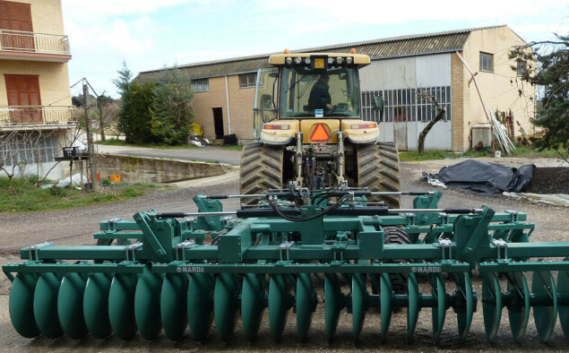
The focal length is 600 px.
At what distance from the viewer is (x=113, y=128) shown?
112ft

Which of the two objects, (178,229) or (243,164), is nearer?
(178,229)

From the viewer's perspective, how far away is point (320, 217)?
13.6 ft

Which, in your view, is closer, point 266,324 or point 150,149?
point 266,324

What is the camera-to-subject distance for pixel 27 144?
20.8 metres

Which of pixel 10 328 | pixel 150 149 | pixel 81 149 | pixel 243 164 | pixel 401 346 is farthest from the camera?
pixel 150 149

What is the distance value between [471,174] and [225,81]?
1933 cm

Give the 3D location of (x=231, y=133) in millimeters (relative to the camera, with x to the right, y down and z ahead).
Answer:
(-2507, -2028, 29653)

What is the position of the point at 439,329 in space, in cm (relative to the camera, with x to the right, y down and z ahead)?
(101, 100, 383)

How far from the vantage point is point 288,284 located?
4.36 metres

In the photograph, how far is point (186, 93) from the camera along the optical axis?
3023 centimetres

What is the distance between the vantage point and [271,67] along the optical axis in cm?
770

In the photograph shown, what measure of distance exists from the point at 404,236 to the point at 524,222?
4.42ft

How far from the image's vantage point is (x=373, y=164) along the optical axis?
6.57 metres

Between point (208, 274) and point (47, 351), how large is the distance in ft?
3.92

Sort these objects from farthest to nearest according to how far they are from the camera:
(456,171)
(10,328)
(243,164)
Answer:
(456,171)
(243,164)
(10,328)

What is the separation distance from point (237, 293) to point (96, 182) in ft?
35.9

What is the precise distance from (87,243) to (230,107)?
2146cm

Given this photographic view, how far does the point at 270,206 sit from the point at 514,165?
1332 cm

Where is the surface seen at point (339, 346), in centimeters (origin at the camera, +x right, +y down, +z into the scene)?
(37, 114, 400)

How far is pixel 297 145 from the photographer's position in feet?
21.8

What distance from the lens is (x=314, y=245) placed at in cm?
411

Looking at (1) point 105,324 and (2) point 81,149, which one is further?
(2) point 81,149
